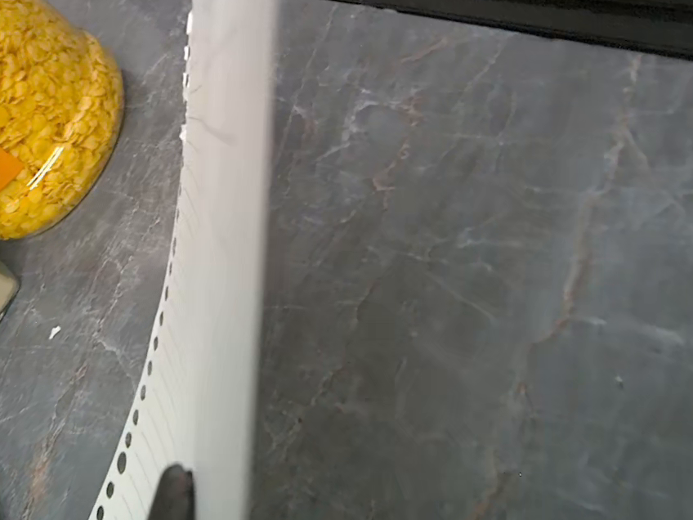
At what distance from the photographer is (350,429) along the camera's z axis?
0.634 ft

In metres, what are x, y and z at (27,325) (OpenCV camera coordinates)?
(-0.175, 0.036, 0.276)

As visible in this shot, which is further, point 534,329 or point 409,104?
point 409,104

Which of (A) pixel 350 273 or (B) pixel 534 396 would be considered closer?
(B) pixel 534 396

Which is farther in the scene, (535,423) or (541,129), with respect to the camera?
(541,129)

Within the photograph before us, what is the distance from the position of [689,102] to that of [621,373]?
3.06 inches

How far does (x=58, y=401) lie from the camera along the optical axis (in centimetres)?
24.7

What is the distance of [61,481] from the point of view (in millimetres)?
231

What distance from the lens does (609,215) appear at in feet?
0.613

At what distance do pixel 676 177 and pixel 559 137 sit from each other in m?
0.032

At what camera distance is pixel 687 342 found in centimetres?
17.0

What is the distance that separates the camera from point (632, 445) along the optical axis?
167 mm

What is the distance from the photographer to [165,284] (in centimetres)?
24.4

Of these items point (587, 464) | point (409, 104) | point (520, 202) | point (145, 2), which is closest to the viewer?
point (587, 464)

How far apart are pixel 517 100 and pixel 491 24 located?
0.044 m

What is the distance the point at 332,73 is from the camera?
249 millimetres

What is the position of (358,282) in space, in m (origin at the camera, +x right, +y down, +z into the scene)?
(0.002, 0.007, 0.210)

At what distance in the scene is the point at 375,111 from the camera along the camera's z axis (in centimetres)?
23.2

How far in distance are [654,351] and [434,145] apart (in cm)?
8.7

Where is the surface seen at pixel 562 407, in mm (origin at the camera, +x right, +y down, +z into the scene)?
(54, 35, 175)

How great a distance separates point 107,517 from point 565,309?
176 millimetres

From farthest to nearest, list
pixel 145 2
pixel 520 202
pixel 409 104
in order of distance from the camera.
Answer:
pixel 145 2 → pixel 409 104 → pixel 520 202

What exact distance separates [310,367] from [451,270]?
5.7cm
